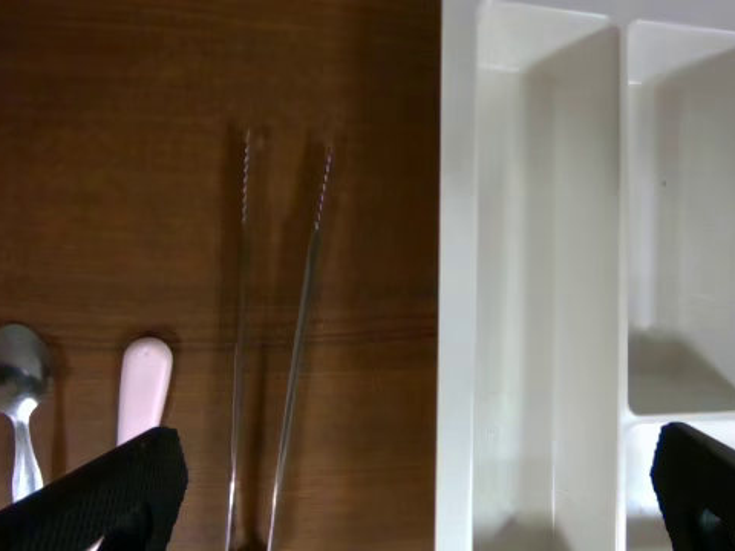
After a horizontal mirror of the image, is the thin metal utensil @ (326, 170) found to the right or left of the spoon @ (14, 369)? Answer: Left.
To list the spoon @ (14, 369) ahead of the thin metal utensil @ (326, 170) when naming things across the image from one edge to the other, which edge, right or left, do you begin at? Answer: Left.
After rotating the image 180 degrees, would the thin metal utensil @ (326, 170) be shown higher than the spoon @ (14, 369)? Answer: No.
